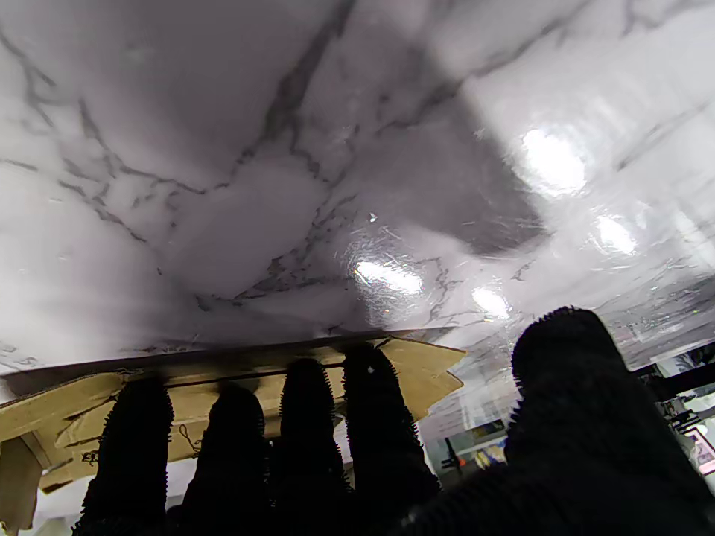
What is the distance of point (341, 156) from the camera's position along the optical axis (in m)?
0.079

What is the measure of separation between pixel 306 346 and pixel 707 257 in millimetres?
218

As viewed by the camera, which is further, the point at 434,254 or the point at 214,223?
the point at 434,254

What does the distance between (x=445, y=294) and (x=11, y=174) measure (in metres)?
0.135

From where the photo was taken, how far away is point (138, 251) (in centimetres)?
8.1

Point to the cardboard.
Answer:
(193, 403)

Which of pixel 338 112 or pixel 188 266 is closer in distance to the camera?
pixel 338 112

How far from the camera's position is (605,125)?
100 millimetres

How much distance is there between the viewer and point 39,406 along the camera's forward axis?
10.6cm

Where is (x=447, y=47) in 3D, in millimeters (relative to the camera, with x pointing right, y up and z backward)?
(14, 35, -67)

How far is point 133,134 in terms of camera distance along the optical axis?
5.8cm

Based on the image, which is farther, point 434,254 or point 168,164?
point 434,254

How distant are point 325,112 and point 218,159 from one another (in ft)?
0.065

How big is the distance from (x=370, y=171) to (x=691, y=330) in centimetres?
54.6

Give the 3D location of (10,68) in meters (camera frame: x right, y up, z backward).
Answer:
(-0.043, 0.025, -0.045)

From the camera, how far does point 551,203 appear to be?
12.3 centimetres

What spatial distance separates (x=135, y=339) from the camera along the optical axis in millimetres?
111

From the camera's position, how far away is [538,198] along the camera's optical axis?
11.8 cm
